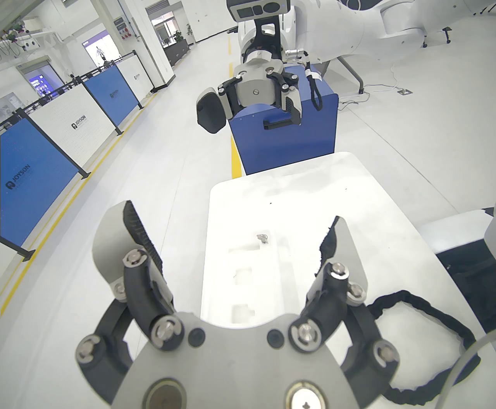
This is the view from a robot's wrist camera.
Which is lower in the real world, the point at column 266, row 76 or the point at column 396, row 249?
The point at column 396, row 249
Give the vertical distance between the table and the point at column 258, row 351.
Approx. 43 cm
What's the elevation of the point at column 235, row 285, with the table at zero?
Approx. 3 cm
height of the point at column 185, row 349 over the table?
Approx. 43 cm
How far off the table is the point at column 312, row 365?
Approx. 42 cm
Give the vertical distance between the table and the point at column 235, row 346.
Approx. 43 cm
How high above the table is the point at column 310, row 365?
Approx. 42 cm
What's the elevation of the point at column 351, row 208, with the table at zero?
Approx. 0 cm
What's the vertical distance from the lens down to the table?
Approx. 50 cm
